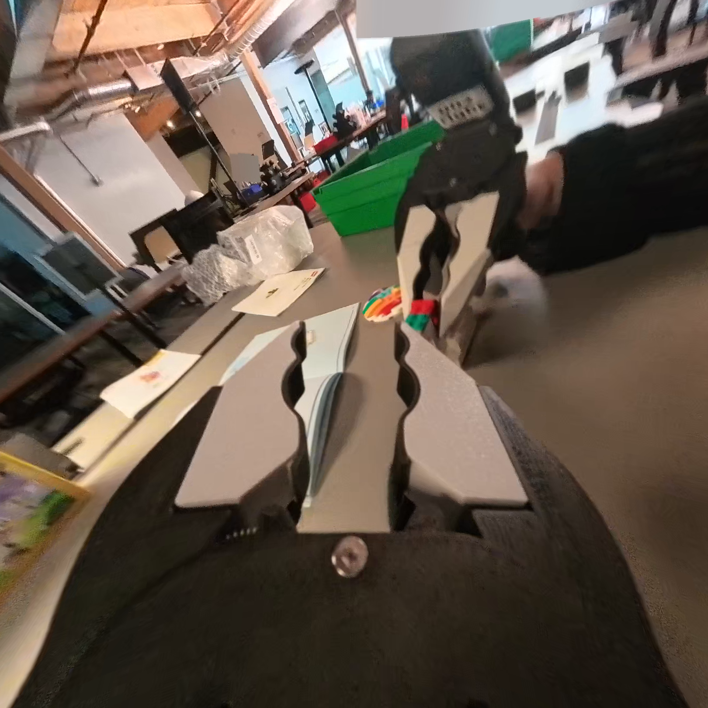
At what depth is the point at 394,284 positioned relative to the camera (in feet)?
1.240

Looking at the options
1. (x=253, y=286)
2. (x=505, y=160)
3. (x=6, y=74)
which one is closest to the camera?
(x=505, y=160)

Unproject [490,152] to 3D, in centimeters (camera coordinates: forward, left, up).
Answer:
(20.8, -9.5, 14.1)

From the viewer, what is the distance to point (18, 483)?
0.915ft

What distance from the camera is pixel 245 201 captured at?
3.794 metres

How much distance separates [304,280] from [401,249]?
1.033 feet

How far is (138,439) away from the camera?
0.372 meters

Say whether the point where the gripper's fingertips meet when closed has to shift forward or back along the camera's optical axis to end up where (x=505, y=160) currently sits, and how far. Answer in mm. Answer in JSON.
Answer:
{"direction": "forward", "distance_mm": 48}

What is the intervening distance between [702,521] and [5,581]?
0.497 metres

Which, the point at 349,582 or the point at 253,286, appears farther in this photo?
the point at 253,286

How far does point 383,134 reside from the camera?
4.559 m

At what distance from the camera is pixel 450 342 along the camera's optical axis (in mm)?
221

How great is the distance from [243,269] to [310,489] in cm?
55.1

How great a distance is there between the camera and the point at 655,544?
4.80 inches

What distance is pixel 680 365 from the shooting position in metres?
0.166

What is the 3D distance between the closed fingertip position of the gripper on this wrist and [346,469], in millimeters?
114

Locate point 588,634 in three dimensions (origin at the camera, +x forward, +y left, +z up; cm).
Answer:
(4.2, -3.3, -4.0)

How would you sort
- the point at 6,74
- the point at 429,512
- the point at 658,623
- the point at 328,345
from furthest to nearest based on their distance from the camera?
1. the point at 6,74
2. the point at 328,345
3. the point at 658,623
4. the point at 429,512

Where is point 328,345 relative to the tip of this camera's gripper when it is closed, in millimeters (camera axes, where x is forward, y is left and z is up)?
(181, 29, -6)

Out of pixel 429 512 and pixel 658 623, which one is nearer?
pixel 429 512

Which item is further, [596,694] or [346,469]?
[346,469]

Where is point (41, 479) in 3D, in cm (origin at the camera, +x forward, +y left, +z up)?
(29.2, 30.7, -12.4)

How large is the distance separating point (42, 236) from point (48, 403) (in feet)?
14.181

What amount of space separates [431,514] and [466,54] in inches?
9.00

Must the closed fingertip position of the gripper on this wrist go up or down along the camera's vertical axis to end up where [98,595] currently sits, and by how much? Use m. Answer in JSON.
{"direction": "down", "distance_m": 0.055}

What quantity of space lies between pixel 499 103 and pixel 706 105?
0.180 meters

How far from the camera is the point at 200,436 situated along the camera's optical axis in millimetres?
76
